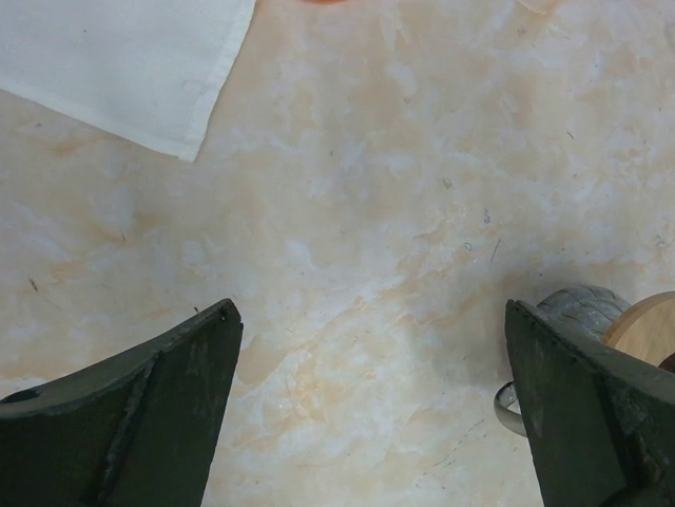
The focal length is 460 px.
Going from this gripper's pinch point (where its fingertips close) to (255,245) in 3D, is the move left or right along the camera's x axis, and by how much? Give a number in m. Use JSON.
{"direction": "left", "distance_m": 0.063}

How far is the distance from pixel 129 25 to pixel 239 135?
87mm

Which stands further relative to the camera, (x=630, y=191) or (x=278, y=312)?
(x=630, y=191)

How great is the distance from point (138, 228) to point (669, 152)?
0.393 meters

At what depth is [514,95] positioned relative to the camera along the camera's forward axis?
0.317 metres

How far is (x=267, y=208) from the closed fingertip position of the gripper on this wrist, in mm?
165

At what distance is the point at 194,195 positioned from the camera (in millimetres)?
289

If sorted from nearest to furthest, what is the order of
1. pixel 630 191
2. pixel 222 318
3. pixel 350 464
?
pixel 222 318
pixel 350 464
pixel 630 191

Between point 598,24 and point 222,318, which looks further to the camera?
point 598,24

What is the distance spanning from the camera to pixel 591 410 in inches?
3.44

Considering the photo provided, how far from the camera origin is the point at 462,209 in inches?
12.46

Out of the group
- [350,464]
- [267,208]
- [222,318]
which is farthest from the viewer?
[350,464]

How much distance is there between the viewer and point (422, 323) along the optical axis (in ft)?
1.042

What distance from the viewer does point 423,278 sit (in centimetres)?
31.6

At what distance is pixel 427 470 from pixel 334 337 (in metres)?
0.122

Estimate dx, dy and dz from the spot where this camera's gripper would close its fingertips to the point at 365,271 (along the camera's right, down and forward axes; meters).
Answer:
(0.008, -0.007, 0.160)

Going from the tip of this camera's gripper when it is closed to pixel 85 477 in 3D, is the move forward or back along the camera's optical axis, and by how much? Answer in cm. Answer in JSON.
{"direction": "back", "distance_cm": 7.7}

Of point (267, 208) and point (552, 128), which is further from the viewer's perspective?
point (552, 128)

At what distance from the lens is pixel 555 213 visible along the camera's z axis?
0.328 m

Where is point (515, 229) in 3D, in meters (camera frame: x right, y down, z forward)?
(0.130, -0.017, 0.324)

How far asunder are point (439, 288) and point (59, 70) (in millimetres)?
269

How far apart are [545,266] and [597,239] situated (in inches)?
1.93

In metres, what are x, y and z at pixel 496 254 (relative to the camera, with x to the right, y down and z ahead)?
(0.115, 0.000, 0.323)

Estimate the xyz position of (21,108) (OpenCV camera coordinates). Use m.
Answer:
(-0.179, -0.082, 0.271)

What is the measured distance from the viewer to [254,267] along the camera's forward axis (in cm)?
29.7

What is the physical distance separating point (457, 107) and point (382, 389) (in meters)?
0.203

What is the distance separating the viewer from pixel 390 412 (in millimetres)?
318
